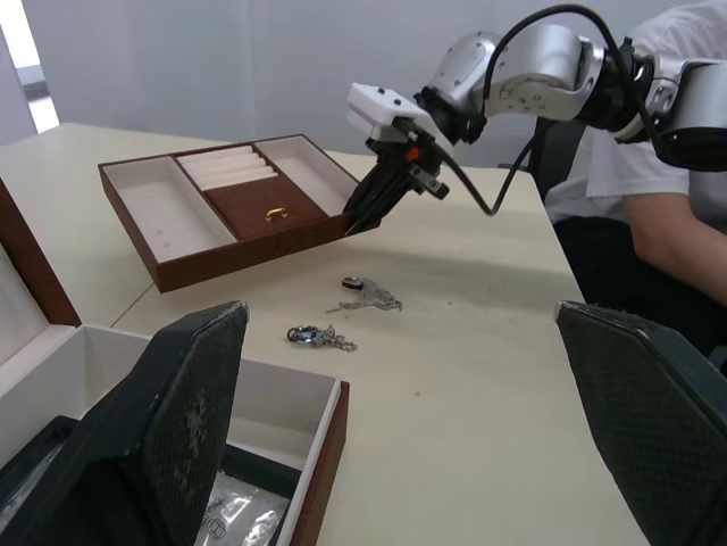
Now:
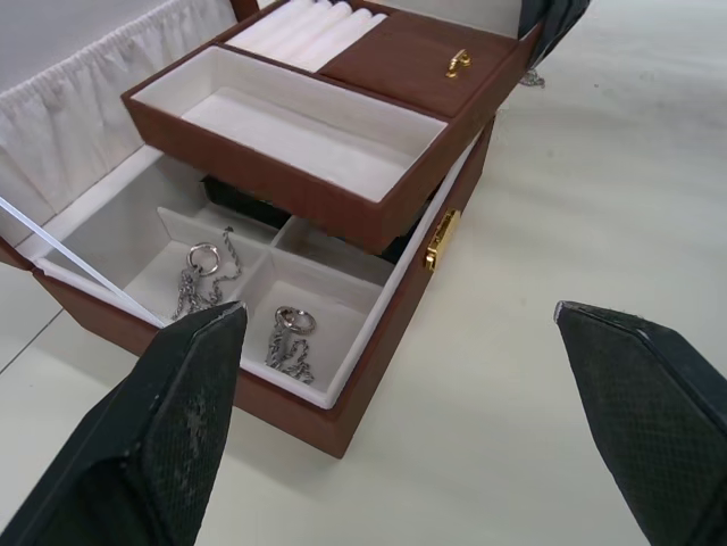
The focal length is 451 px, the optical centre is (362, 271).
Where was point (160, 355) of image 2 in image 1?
on the gripper
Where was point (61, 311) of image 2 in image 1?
out of view
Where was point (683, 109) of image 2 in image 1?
[534, 325]
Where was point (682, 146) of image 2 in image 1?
[543, 369]
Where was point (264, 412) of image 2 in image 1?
out of view
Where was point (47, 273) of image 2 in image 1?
out of view
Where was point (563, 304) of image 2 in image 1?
on the gripper
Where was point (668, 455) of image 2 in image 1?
on the gripper
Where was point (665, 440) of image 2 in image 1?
on the gripper
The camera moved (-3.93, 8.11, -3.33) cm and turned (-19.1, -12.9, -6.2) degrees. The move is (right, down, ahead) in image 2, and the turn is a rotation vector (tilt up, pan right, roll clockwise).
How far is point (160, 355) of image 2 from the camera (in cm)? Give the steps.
In image 1: it moves with the camera, so can't triangulate
Depth ≈ 7.0 cm
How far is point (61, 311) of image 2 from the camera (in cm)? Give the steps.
In image 1: out of view, so can't triangulate
Depth ≈ 26.8 cm
